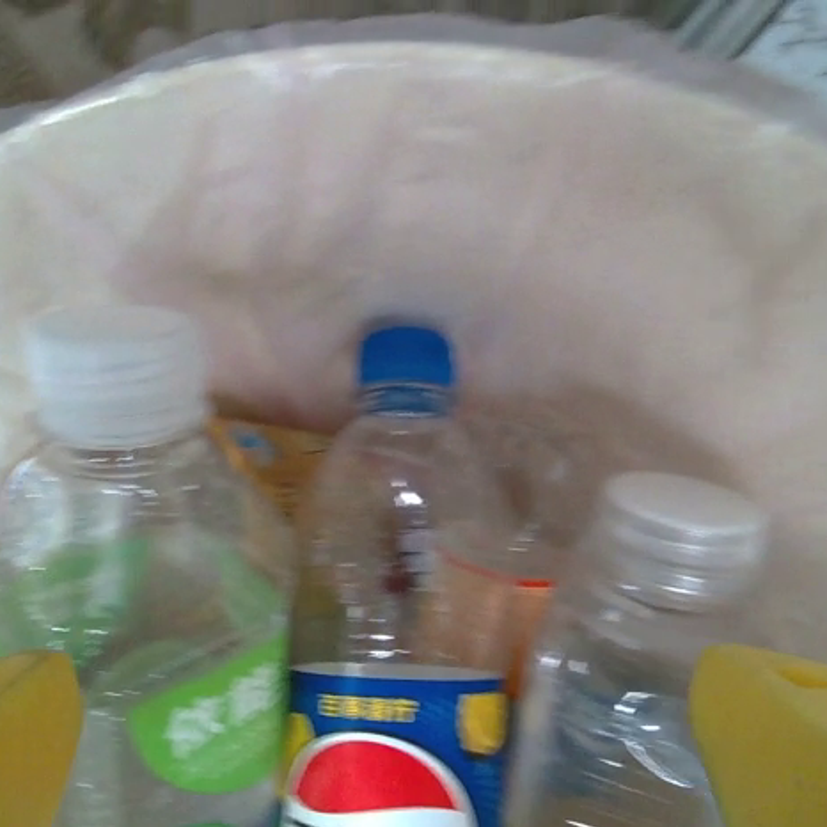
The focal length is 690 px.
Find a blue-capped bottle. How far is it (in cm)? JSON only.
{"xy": [401, 652], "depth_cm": 16.9}
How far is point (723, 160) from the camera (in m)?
0.115
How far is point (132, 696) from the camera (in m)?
0.133
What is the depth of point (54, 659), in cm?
8.8
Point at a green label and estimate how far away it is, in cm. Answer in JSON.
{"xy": [208, 735], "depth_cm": 14.1}
